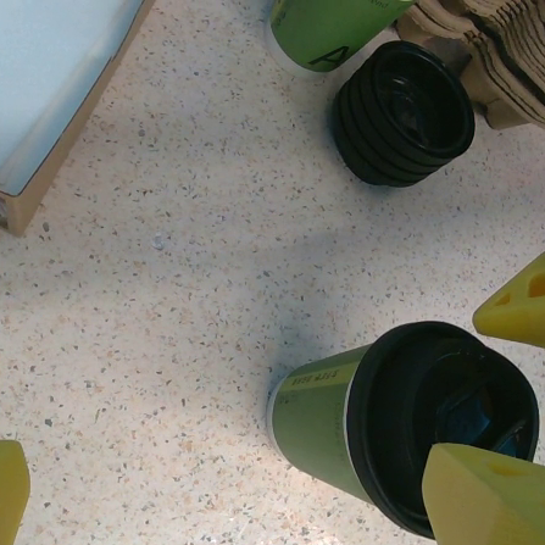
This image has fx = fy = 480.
(1) Shifting the lidless green paper cup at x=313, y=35 which way, left or right in the camera view, would widen the horizontal gap between it and the black lid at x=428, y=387?
[A] left [B] right
Solution: A
(2) Trading the positions of the black lid and the lidless green paper cup, which of them, the black lid or the lidless green paper cup, moves to the right?
[A] the lidless green paper cup [B] the black lid
Solution: A
